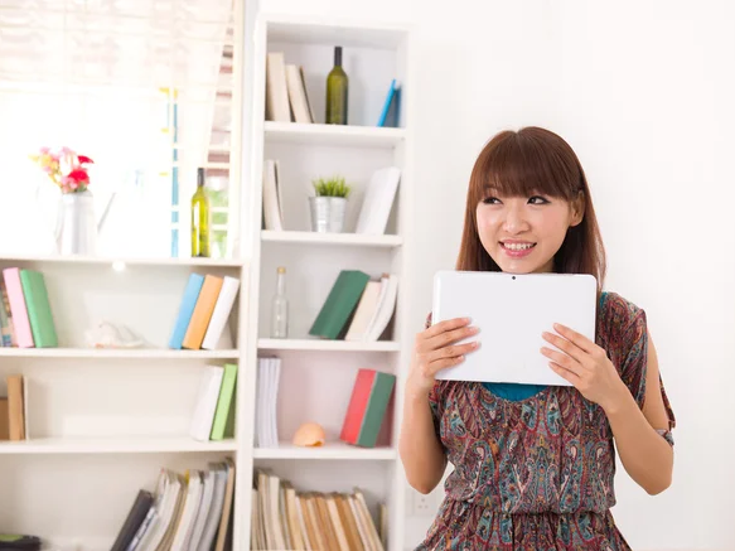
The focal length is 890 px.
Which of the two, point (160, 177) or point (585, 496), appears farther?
point (160, 177)

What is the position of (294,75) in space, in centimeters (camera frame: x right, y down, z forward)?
(-23, -63, 277)

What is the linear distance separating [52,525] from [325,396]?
3.18 feet

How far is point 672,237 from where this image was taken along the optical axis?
211cm

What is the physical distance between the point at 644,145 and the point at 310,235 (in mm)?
994

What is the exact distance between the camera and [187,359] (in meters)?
2.92

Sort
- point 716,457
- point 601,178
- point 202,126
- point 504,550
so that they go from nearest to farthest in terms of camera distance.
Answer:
point 504,550
point 716,457
point 601,178
point 202,126

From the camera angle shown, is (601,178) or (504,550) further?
(601,178)

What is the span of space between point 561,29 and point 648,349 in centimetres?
208

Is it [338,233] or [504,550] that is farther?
[338,233]

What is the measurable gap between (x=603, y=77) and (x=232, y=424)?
1.57 metres

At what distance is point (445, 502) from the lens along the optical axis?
3.90 ft

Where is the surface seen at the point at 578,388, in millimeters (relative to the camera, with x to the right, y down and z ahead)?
(257, 139, 1084)

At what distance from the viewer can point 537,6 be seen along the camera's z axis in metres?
3.08

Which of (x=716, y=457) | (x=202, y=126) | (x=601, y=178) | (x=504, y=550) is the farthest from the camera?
(x=202, y=126)

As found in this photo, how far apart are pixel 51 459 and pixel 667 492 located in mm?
1884

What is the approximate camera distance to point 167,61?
2991 mm

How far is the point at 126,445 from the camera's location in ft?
8.71

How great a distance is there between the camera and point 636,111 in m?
2.33

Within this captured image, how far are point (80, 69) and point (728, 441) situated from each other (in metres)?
2.29

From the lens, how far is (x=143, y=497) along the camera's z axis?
8.97ft

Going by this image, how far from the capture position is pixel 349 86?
2.97m

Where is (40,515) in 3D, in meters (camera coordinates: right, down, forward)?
(-1.05, 0.77, 2.84)
